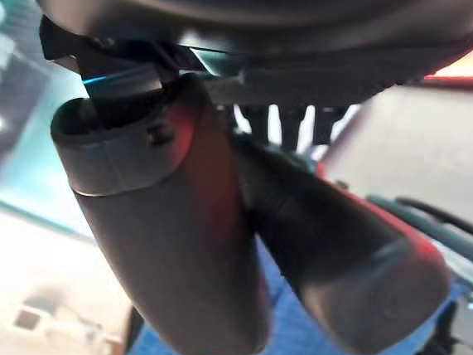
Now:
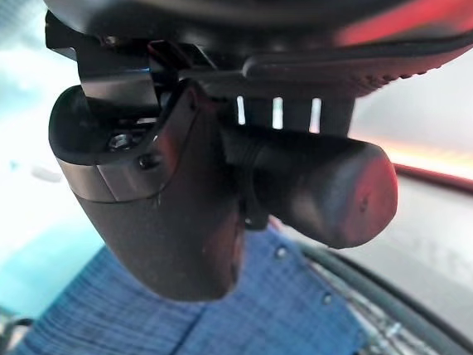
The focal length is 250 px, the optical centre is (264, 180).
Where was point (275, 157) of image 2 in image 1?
moved
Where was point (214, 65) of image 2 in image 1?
on the gripper
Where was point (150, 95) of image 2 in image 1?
on the gripper
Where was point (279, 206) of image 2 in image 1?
on the gripper
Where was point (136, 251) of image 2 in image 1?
on the gripper
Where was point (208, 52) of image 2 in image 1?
on the gripper
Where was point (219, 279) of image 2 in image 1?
on the gripper
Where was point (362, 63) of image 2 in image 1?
on the gripper
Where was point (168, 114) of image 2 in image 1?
on the gripper
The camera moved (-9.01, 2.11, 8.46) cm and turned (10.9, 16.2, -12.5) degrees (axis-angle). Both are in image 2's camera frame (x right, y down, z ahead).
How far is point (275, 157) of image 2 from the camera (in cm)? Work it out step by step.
Match in image 1: it moved, so can't triangulate
Estimated depth ~ 8.2 cm
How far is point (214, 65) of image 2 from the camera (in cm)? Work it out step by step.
Match in image 1: it moves with the camera, so can't triangulate
Estimated depth ~ 6.3 cm
